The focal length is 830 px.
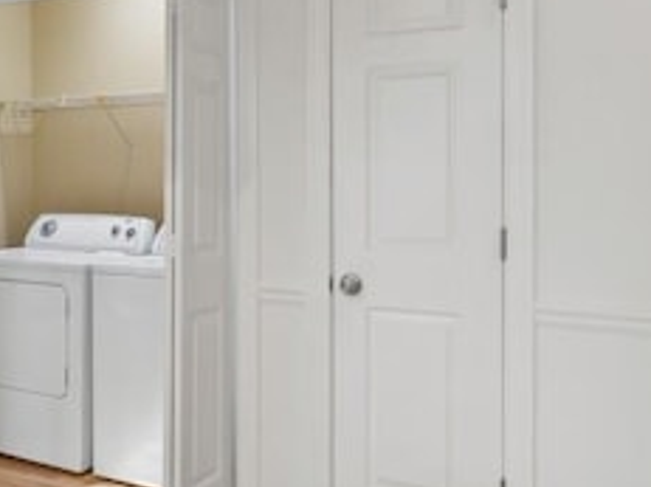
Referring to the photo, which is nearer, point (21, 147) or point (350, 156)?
point (350, 156)

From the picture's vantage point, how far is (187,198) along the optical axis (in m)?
2.80

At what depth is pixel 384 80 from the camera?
287 centimetres

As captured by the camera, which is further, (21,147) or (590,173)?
(21,147)

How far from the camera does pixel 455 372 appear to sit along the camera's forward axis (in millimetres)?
2868

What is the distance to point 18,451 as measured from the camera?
366 centimetres

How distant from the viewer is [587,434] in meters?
2.75

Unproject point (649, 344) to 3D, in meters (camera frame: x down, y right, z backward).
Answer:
(0.28, 0.87, -2.69)

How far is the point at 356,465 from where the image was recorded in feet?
9.82

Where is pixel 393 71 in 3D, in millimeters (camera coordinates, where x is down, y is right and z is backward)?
(-572, 197, -2859)

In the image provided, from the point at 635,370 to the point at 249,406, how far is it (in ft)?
4.03

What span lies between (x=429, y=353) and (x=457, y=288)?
0.77ft

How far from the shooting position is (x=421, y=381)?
2908 millimetres

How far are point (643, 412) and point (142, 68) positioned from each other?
9.40 feet

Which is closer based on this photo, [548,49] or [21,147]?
[548,49]

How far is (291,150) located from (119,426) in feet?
4.78

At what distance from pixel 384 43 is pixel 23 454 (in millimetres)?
2405

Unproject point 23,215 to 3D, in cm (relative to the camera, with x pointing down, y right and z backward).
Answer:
(-16, -179, -467)

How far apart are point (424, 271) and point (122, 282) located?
52.5 inches

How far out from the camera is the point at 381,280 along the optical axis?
2.92 metres

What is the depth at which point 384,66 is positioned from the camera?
286 cm
